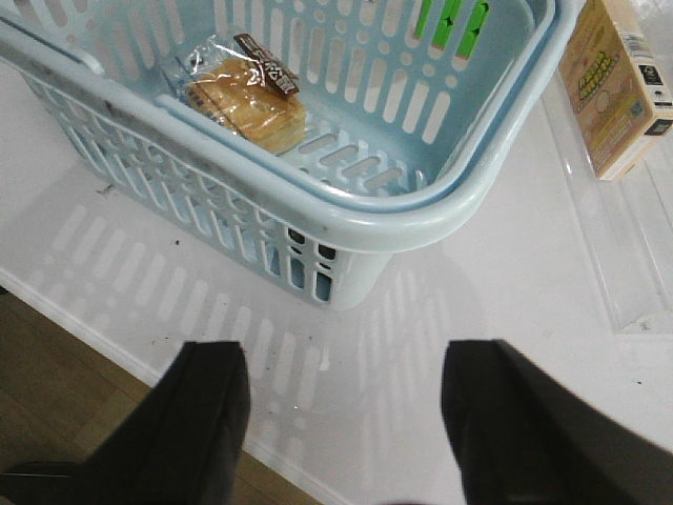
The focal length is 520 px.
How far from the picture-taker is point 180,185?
1.039 ft

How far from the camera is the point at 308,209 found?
0.682 ft

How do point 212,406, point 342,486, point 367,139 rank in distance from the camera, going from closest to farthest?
point 212,406, point 342,486, point 367,139

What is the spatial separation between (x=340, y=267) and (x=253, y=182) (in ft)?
0.31

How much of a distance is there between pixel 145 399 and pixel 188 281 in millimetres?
303

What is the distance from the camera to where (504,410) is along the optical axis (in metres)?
0.09

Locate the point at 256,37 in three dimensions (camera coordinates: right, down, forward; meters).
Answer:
(-0.067, -0.177, 0.453)

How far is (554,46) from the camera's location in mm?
270

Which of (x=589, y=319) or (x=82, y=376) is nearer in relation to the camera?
(x=589, y=319)

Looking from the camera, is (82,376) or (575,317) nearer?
(575,317)

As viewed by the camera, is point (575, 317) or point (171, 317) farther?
point (575, 317)

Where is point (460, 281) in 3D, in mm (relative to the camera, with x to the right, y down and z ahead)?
(100, 32, 408)

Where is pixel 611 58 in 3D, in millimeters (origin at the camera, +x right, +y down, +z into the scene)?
(236, -154, 443)

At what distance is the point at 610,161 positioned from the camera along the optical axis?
44.5 cm

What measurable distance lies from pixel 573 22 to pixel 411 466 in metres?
0.28

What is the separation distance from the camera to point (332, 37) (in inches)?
16.17

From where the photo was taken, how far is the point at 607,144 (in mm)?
448

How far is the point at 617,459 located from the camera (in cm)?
7.0

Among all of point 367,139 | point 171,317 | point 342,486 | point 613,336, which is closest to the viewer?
point 342,486

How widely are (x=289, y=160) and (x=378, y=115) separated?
8.5 cm

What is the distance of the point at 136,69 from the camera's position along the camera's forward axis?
43.4cm

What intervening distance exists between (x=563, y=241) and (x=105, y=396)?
971mm

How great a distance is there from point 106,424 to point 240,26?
2.936 feet
